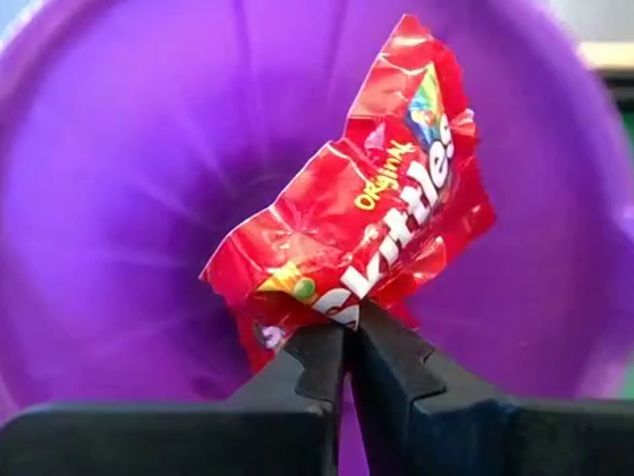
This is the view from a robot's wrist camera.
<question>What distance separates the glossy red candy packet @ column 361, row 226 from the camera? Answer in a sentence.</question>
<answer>From the look of it, the glossy red candy packet @ column 361, row 226 is 93 millimeters from the camera.</answer>
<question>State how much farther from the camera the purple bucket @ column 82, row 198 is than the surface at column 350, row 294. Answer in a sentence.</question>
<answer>Behind the surface at column 350, row 294, at a greater camera distance, sits the purple bucket @ column 82, row 198, by 38 millimeters.</answer>
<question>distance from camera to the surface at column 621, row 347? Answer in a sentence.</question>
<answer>The camera is separated from the surface at column 621, row 347 by 99 millimeters.</answer>
